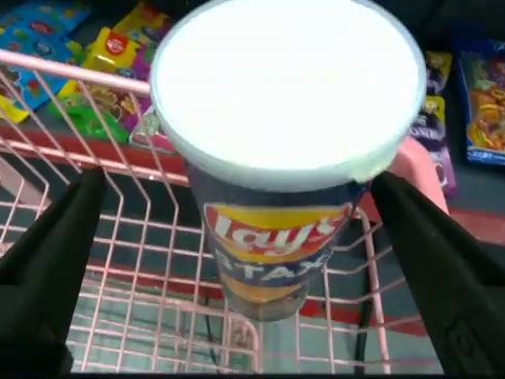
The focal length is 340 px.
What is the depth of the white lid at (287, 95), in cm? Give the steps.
Actual size ≈ 7.1 cm
Endpoints: (152, 95), (424, 95)
Apparent size = 424 - 152 = 272 px
Depth = focal length * actual size / apparent size = 340 * 7.1 / 272 = 8.9 cm
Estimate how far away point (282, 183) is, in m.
0.08
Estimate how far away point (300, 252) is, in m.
0.12
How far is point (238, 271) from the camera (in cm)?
14.2
